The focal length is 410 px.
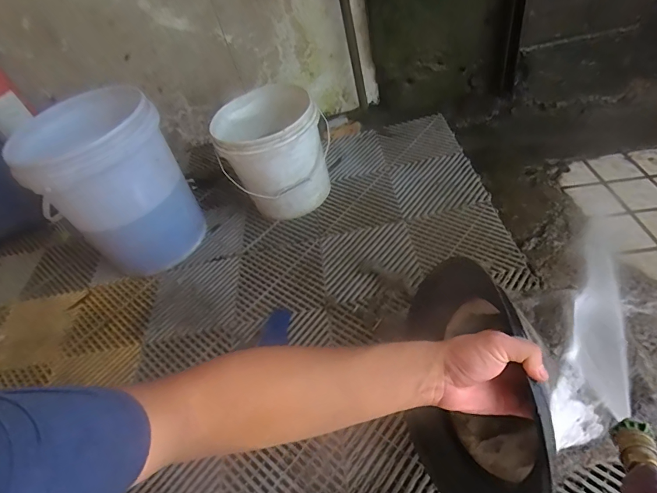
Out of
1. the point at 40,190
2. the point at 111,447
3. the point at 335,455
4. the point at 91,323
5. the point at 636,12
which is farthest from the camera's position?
the point at 636,12

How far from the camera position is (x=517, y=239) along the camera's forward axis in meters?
0.88

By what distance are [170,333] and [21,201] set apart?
672mm

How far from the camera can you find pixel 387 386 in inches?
14.97

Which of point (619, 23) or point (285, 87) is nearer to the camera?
point (285, 87)

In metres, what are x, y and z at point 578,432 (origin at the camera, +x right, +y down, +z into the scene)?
(0.266, 0.198, 0.436)

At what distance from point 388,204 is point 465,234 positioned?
20.7 cm

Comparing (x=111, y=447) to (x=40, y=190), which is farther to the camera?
(x=40, y=190)

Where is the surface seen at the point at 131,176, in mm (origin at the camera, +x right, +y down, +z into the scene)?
(-395, -141, 819)

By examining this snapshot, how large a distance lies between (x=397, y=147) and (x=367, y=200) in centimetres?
21.5

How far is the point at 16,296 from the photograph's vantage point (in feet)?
3.71

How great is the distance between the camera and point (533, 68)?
1.25 metres

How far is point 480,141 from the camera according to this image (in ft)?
3.80

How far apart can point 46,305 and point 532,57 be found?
1.51 m

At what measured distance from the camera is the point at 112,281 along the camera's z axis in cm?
101.6

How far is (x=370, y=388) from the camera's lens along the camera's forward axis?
0.37 m

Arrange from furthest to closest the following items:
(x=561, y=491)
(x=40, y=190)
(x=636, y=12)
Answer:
(x=636, y=12) > (x=40, y=190) > (x=561, y=491)

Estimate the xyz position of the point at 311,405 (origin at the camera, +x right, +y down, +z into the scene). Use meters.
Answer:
(-0.015, 0.139, 0.358)

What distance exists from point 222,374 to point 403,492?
1.292 ft

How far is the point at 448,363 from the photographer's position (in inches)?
15.22

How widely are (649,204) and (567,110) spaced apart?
0.43 metres

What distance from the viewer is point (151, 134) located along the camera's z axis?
833 mm

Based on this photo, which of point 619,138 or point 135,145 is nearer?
point 135,145
